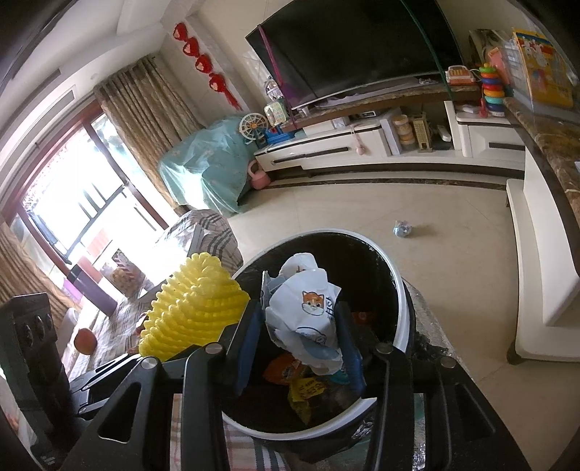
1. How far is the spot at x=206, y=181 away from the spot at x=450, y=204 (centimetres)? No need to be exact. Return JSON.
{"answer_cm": 167}
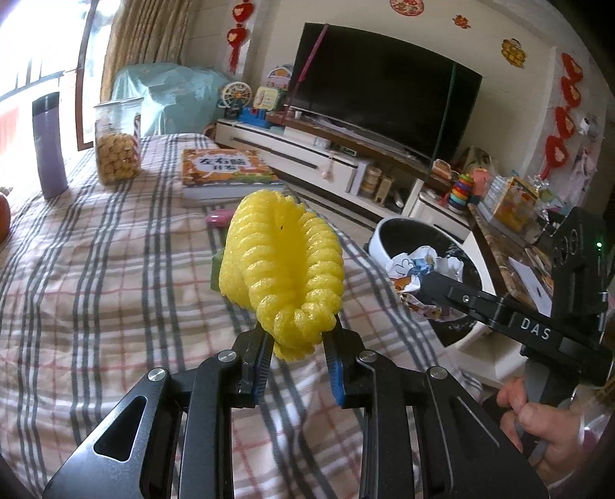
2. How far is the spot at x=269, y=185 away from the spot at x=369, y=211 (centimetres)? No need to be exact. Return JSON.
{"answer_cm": 121}
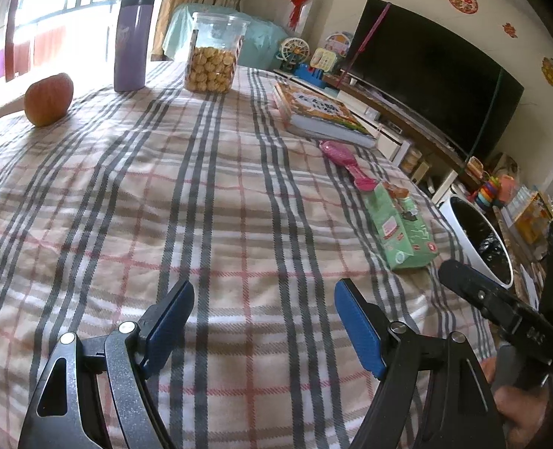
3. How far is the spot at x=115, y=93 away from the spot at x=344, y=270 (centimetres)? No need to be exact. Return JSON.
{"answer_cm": 44}
